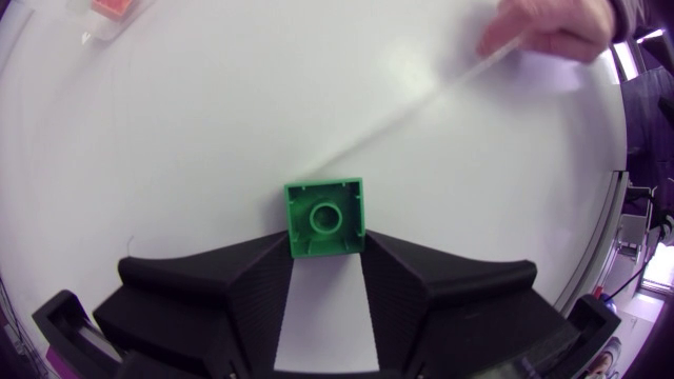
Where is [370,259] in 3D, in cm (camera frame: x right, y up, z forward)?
(1.7, -3.4, 8.8)

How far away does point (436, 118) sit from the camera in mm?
125

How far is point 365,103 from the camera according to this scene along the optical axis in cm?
12.0

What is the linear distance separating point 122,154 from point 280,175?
103 millimetres

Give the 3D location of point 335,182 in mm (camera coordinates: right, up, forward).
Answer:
(3, -4, 97)

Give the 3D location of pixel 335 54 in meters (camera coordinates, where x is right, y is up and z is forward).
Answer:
(0.005, 0.064, 0.119)

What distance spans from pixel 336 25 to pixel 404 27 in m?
0.043

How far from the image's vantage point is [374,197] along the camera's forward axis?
0.121 metres

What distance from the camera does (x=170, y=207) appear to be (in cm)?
11.0

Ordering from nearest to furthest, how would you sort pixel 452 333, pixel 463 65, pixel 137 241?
pixel 452 333 → pixel 137 241 → pixel 463 65

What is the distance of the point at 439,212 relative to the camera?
0.125 meters

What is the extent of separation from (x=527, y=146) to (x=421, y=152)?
10.0cm

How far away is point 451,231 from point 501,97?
0.102 m

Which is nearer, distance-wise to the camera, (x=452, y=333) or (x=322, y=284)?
(x=452, y=333)

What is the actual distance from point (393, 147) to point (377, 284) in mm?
71

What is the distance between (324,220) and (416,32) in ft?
0.410

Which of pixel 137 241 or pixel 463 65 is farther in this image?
pixel 463 65

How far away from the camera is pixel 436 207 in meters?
0.124

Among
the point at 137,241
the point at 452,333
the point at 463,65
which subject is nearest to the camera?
the point at 452,333

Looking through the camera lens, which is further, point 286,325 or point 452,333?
point 286,325

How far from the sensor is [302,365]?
0.383 ft

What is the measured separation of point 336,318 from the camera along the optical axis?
11.9 cm

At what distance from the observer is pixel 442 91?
0.125 metres
